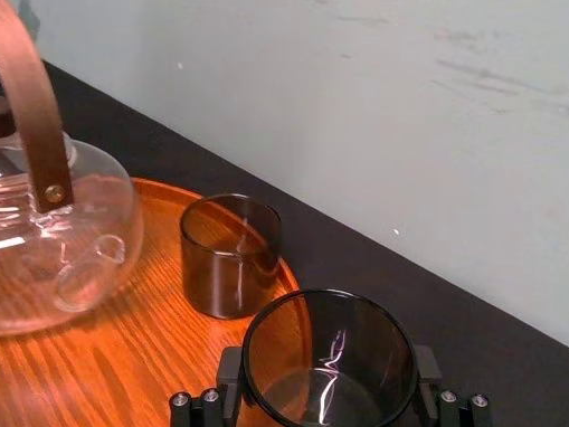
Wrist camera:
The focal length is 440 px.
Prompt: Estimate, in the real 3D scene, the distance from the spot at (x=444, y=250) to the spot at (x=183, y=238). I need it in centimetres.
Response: The direct distance between the spot at (x=444, y=250) and the spot at (x=183, y=238) works out to 22.2 centimetres.

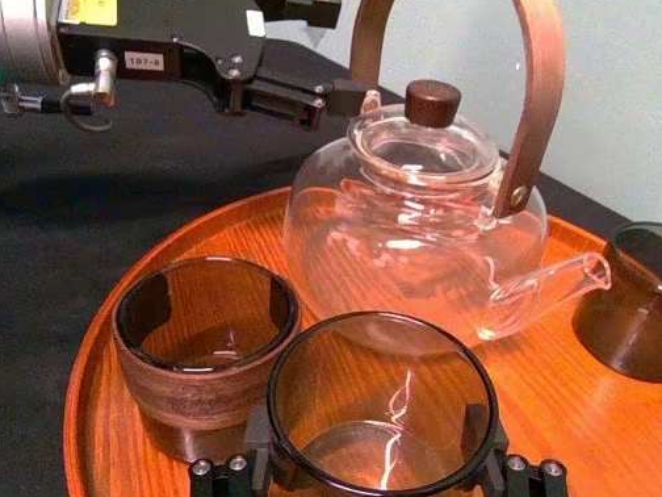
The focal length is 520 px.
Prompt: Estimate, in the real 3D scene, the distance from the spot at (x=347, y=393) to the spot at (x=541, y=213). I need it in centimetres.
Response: The direct distance between the spot at (x=347, y=393) and the spot at (x=541, y=213) works out to 14.1 centimetres.

